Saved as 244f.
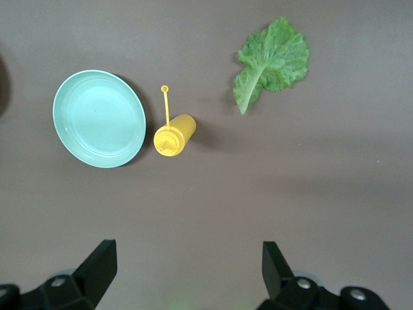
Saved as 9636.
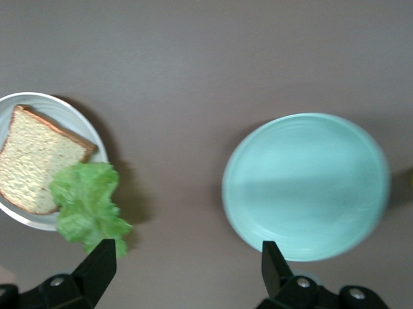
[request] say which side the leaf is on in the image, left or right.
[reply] left
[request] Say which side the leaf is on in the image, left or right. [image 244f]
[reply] right
